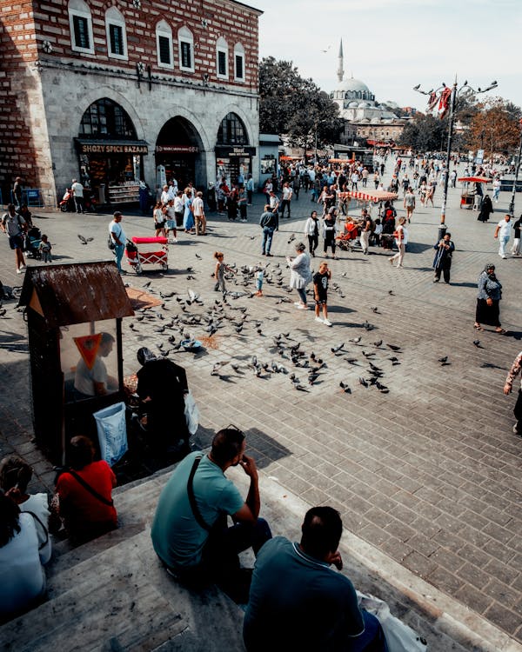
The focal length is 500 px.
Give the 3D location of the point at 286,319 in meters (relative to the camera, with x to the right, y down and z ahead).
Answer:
(0.61, -0.16, 11.98)

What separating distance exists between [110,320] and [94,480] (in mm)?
2310

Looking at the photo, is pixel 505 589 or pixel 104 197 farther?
pixel 104 197

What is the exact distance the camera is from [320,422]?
755 cm

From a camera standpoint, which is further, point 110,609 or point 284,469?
point 284,469

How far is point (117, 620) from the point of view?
3.39 meters

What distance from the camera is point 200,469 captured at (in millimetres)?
3549

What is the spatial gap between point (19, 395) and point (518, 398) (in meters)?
7.64

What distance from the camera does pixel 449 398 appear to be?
8.41m

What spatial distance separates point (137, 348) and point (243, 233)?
43.6 ft

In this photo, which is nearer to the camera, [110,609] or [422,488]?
[110,609]

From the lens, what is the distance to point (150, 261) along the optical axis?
1539 cm

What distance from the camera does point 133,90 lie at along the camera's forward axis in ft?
89.8

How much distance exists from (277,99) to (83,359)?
61.1 metres

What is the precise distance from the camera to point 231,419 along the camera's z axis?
7.57 m

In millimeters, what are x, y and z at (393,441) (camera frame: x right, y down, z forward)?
(1873, 1628, 7090)

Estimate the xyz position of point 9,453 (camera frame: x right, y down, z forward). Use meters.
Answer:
(-3.24, 1.64, 6.46)

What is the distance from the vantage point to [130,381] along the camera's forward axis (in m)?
7.39

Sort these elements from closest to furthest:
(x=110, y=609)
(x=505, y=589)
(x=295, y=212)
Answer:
(x=110, y=609) < (x=505, y=589) < (x=295, y=212)

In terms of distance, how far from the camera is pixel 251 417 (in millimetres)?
7648

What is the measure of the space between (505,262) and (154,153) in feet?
66.3

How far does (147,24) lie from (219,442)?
29879mm

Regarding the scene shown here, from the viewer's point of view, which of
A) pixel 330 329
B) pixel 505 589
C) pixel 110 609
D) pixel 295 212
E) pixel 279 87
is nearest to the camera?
pixel 110 609
